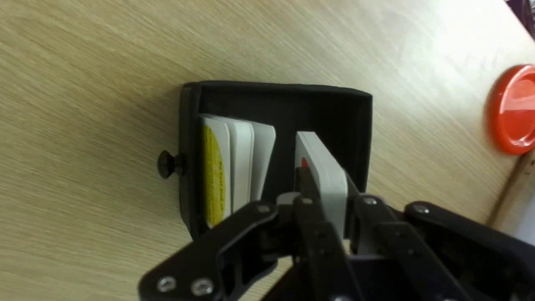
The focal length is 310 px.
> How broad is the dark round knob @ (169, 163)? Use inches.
about 0.7 inches
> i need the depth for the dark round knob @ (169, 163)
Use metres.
about 0.245 metres
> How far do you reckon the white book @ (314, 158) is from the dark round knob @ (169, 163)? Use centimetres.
about 13.3 centimetres
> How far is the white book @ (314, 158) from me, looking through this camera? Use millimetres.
about 161 millimetres
